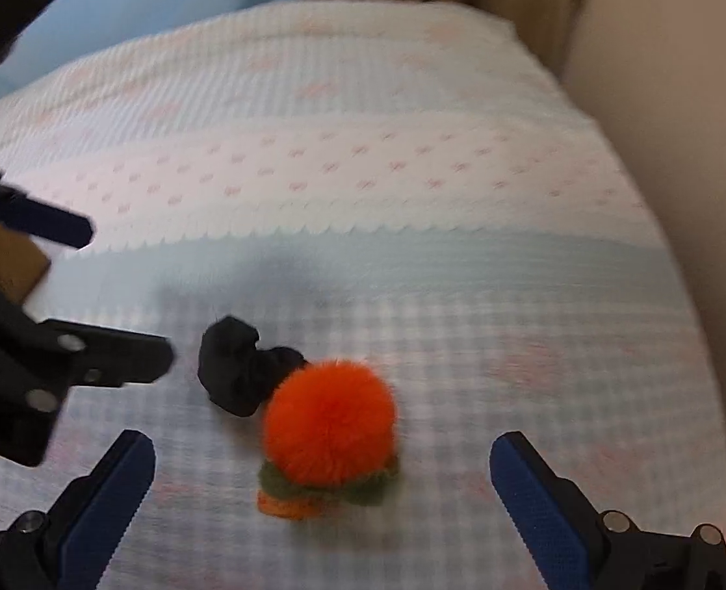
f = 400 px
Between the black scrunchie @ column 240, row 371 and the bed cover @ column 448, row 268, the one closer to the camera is the black scrunchie.
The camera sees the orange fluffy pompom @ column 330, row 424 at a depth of 6.8 inches.
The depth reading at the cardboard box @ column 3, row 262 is 9.7 inches.
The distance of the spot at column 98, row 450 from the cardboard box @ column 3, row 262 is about 7.9 inches.
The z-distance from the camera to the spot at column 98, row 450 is 8.3 inches.
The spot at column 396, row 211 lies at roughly 12.6 inches from the camera.
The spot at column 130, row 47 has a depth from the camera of 19.6 inches.
